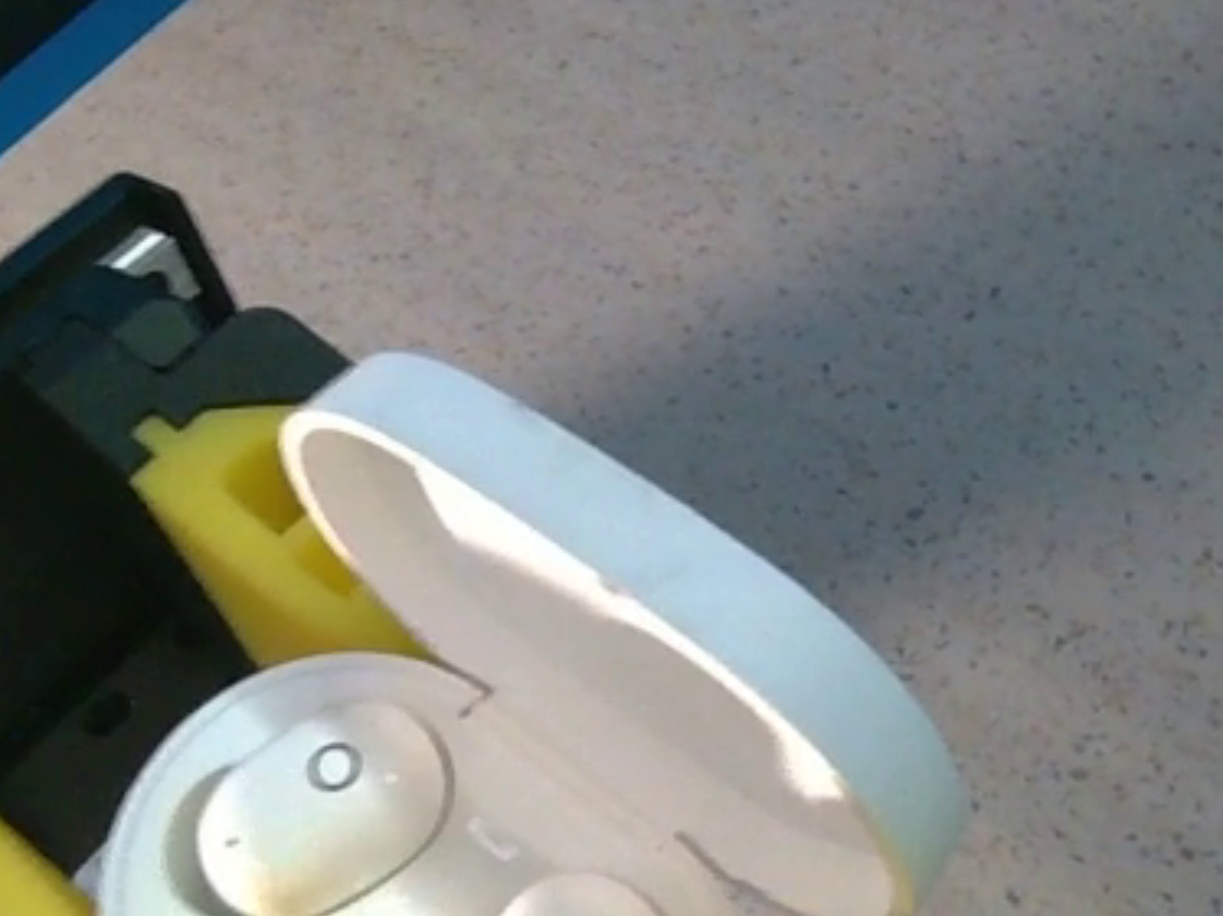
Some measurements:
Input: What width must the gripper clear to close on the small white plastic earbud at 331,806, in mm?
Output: 15 millimetres
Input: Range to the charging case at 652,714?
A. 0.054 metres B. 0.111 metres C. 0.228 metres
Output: B
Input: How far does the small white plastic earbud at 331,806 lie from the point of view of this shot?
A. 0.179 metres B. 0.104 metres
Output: B
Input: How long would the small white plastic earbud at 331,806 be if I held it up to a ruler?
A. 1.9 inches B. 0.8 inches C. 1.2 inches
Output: B
